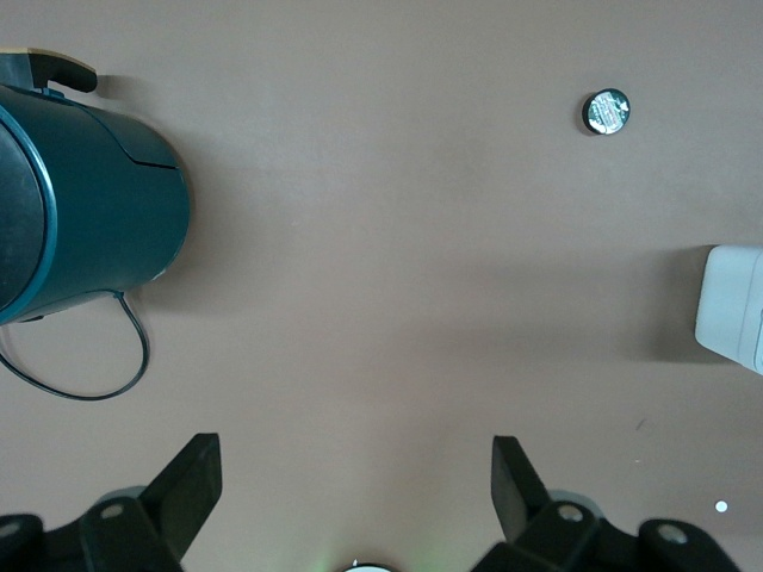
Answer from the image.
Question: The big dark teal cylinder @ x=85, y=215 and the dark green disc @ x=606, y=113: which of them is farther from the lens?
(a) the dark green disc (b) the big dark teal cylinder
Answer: (a) the dark green disc

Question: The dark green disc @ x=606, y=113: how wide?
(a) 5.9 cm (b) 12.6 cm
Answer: (a) 5.9 cm

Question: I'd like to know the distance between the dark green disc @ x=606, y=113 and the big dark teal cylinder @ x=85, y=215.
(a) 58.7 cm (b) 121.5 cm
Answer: (a) 58.7 cm

